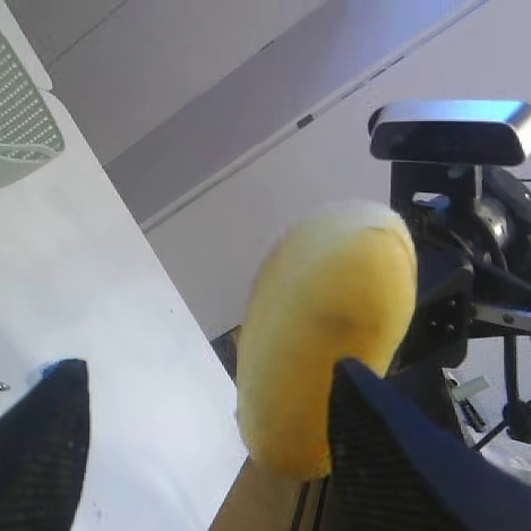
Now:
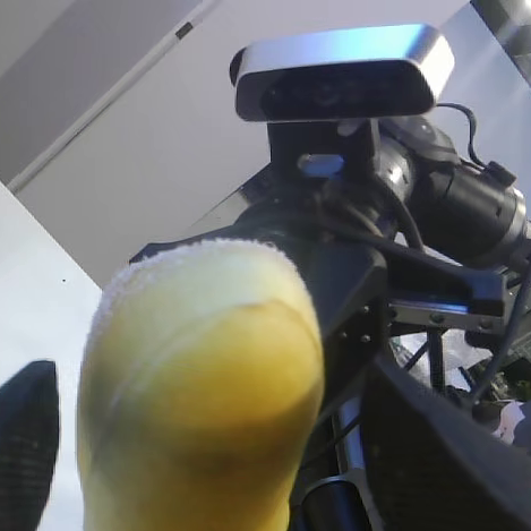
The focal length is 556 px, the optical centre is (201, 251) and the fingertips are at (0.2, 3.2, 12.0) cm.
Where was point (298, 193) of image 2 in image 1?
[409, 214]
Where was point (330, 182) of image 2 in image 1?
[436, 211]
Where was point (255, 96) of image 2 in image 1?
[386, 141]
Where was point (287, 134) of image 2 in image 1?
[407, 171]
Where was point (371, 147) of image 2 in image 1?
[474, 190]
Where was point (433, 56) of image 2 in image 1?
[528, 127]
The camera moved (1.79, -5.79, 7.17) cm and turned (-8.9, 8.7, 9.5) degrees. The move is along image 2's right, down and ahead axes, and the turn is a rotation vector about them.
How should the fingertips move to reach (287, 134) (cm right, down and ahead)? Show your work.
Same point in image 1: (407, 171)
Lens distortion: small
Without the rotation = (407, 171) rotated by (8.9, -8.7, -9.5) degrees = (299, 59)
Disparity in y = 59 - 134 = -75 px
Pixels from centre = 59 - 251 = -192 px
Depth = (focal length · move down - pixels from centre · move ahead) / disparity = (556 · (-5.79) - (-192) · 7.17) / (-75) = (-3219.24 - (-1376.64)) / (-75) = -1842.6 / (-75) = 24.6 cm
Right of the camera = (x - centre x) · depth / focal length = (287 - 201) · 24.6 / 556 = 3.8 cm
Down from the camera = (y - centre y) · depth / focal length = (134 - 251) · 24.6 / 556 = -5.2 cm
Offset = (right, down, depth) - fingertips = (3.8, -5.2, 24.6) - (0.2, 3.2, 12.0) = (3.6, -8.4, 12.6) cm
Would the fingertips close on that exact spot? no
